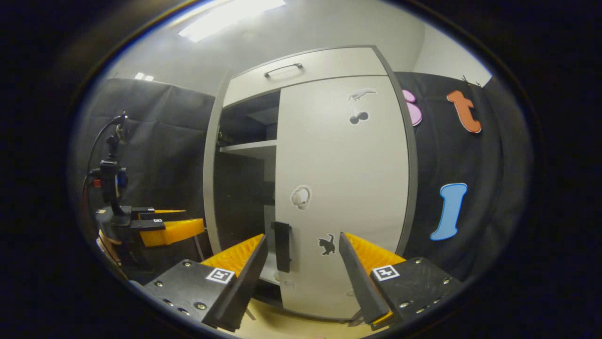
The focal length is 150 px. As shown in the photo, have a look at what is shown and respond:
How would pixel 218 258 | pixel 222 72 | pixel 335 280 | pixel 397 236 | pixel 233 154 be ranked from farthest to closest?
pixel 222 72
pixel 233 154
pixel 335 280
pixel 397 236
pixel 218 258

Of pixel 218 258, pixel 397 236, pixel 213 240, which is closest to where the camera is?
pixel 218 258

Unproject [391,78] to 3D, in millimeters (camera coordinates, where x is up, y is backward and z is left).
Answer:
(218, -210, -181)

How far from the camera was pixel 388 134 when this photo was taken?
0.21m

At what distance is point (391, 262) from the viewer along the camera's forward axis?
77 millimetres

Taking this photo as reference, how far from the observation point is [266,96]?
35.6cm

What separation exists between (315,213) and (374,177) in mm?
127

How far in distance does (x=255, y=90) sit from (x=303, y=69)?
151 mm

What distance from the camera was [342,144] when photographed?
0.824ft

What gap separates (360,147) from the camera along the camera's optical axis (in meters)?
0.24

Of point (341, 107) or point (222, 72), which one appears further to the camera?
point (222, 72)

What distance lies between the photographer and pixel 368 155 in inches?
9.06

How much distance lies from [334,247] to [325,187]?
133 millimetres

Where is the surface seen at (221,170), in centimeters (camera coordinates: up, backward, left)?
(1.1, -44.2, 26.3)

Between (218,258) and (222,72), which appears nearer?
(218,258)

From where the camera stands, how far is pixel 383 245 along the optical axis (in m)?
0.21

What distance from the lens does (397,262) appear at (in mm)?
76

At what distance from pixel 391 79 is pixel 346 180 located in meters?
0.25

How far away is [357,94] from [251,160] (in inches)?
18.96

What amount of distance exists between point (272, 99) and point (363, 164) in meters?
0.32

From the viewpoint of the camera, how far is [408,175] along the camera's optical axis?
0.20 m

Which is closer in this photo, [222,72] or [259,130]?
[259,130]

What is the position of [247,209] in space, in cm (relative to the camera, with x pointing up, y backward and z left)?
(-16.5, -55.9, 21.9)
